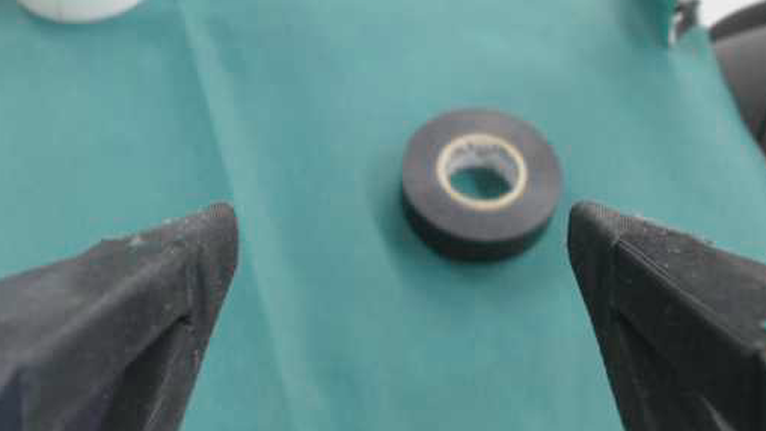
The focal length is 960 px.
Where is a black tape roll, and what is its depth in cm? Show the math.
Pixel: (471, 229)
Edges: (403, 185), (561, 185)
Span in pixels = 561 - 403 = 158 px
Real span: about 6.5 cm
Depth = focal length * real span / span in pixels = 960 * 6.5 / 158 = 39.5 cm
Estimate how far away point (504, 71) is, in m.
0.453
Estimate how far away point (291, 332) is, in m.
0.371
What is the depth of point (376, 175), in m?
0.416
